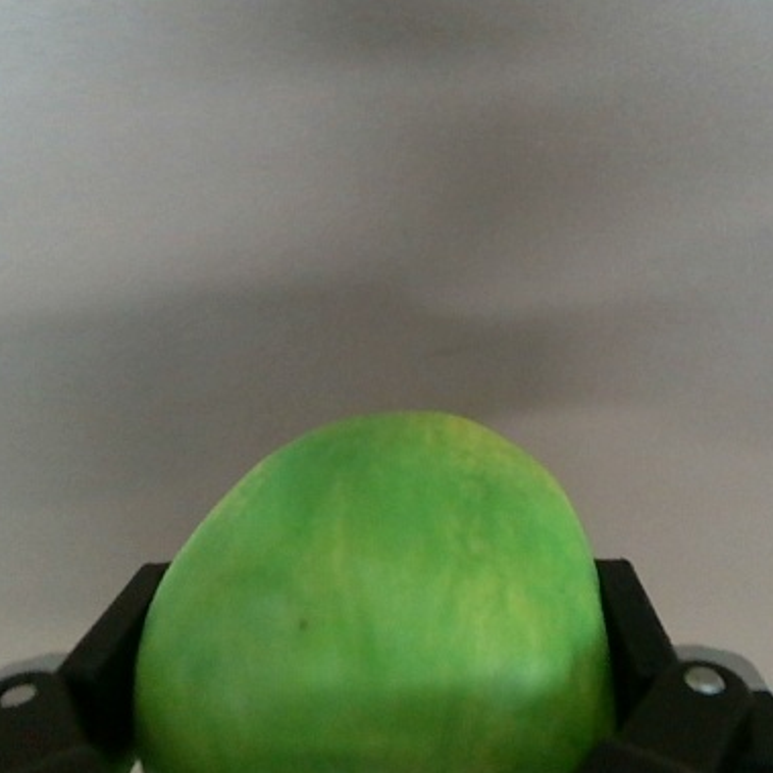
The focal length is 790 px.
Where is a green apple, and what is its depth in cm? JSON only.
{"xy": [382, 612], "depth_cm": 11.2}
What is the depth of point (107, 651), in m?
0.119
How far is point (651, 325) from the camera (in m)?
0.242
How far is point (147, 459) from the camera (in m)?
0.293
